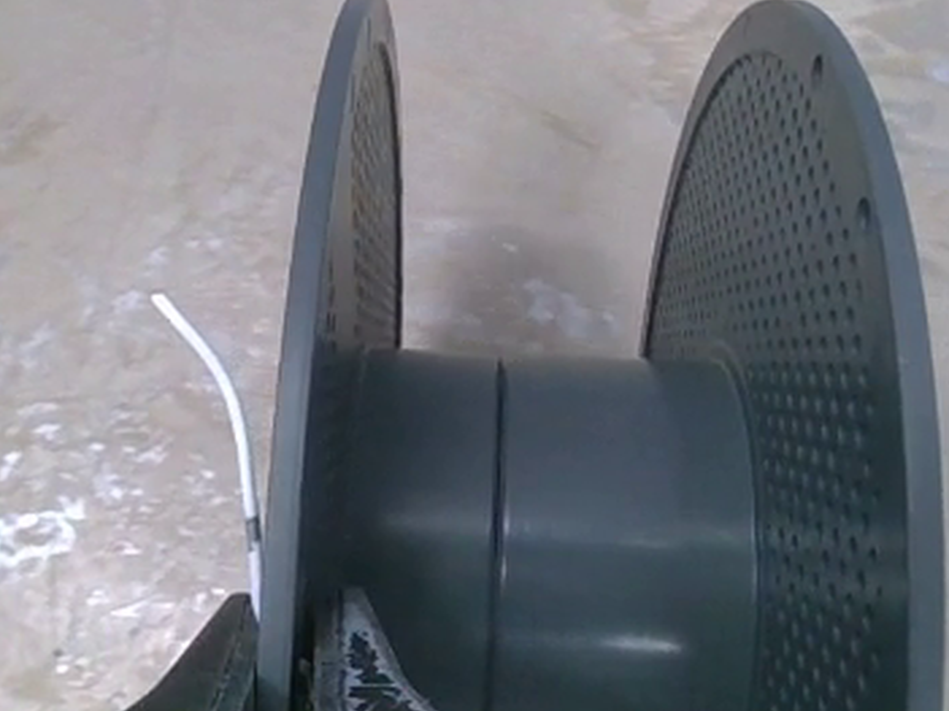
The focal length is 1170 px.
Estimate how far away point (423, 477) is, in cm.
17.2
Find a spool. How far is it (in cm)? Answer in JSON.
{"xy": [634, 533], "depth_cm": 17.0}
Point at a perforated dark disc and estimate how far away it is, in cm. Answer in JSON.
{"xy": [785, 298], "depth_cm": 16.5}
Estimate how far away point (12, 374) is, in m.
0.33
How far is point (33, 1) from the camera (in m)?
0.35
